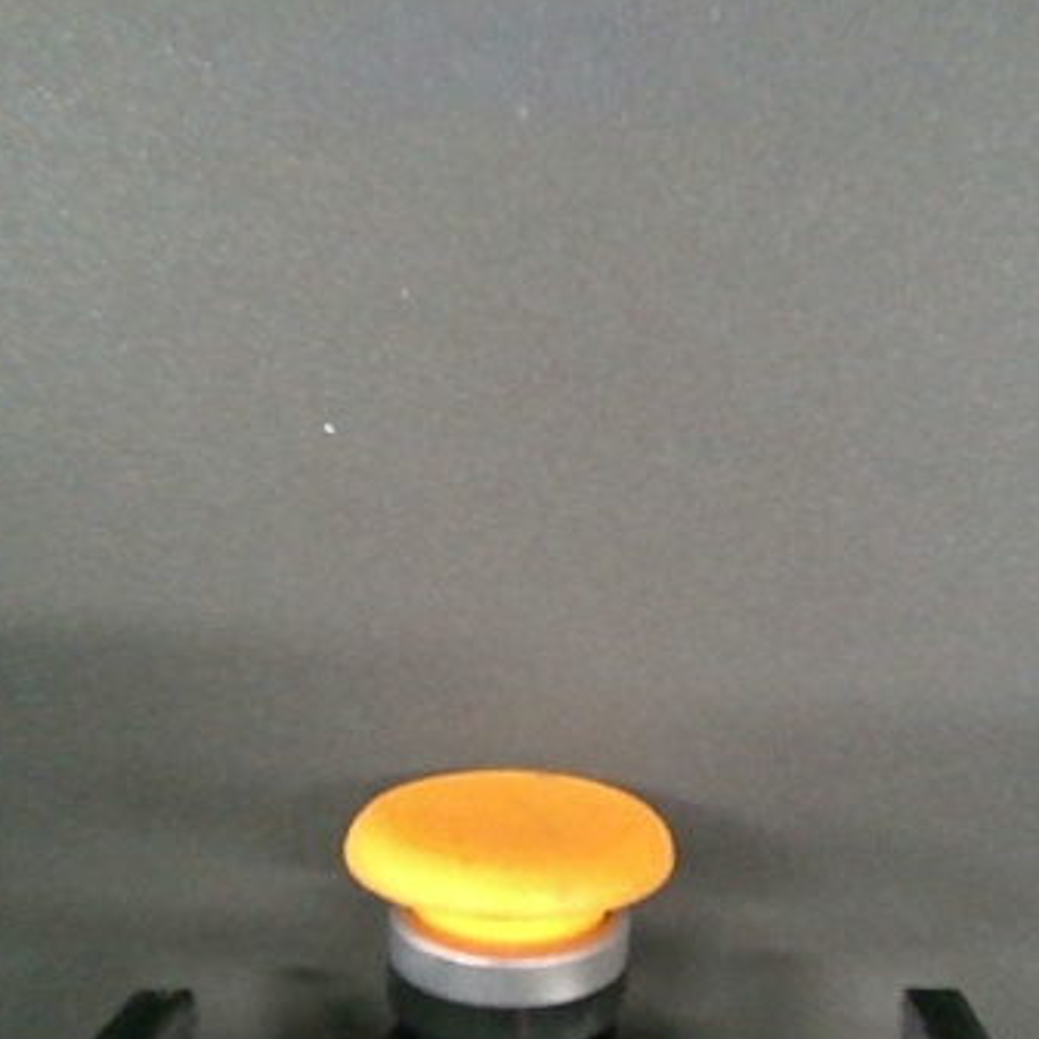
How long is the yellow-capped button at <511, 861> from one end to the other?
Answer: 0.038 m
